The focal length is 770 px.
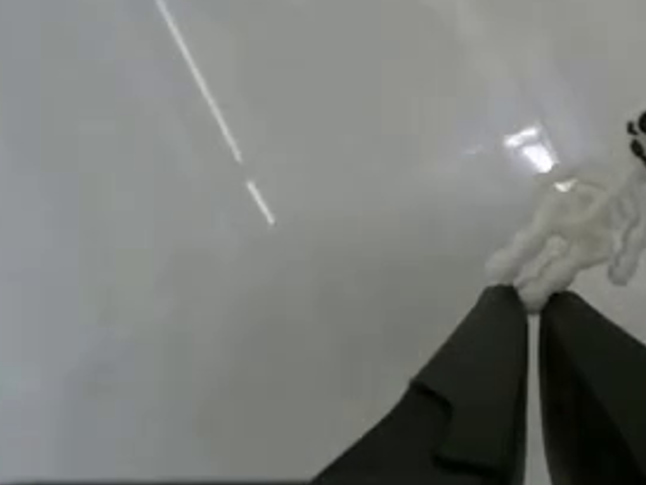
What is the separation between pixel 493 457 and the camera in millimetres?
61

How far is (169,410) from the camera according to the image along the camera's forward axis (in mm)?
170

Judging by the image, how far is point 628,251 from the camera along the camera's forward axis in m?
0.155

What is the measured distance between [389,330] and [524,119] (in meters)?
0.053

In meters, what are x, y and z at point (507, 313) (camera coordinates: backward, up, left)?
(-0.095, -0.009, -0.023)

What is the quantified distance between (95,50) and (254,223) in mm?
51

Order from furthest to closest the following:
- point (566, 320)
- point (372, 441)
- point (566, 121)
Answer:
point (566, 121), point (566, 320), point (372, 441)

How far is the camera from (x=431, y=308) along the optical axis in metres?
0.162

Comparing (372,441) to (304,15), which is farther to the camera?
(304,15)

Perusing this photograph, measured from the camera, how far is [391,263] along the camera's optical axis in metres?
0.163

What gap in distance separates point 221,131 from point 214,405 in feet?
0.189

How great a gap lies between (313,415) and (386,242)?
39mm

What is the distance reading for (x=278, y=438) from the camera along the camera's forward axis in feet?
0.545

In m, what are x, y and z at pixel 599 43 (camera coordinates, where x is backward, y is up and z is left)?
(-0.157, 0.043, -0.060)

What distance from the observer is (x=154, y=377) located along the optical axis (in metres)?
0.170

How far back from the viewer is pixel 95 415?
0.564 ft

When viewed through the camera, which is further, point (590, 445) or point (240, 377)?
point (240, 377)
